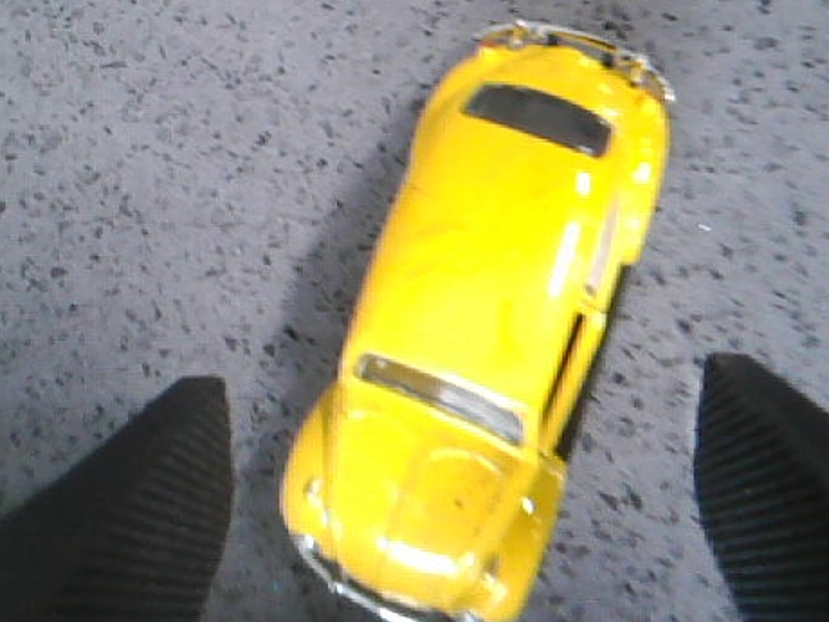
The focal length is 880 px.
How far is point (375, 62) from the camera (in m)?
0.20
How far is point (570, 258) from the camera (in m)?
0.15
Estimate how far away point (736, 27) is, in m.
0.19
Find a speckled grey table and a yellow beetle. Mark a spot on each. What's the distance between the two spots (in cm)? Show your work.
Speckled grey table: at (125, 73), depth ~ 20.9 cm
Yellow beetle: at (489, 327), depth ~ 14.9 cm
Difference across the image ~ 9.9 cm
Depth difference = 20.9 - 14.9 = 6.0 cm
Distance = sqrt(difference across the image**2 + depth difference**2) = sqrt(9.9**2 + 6.0**2) = 11.6 cm
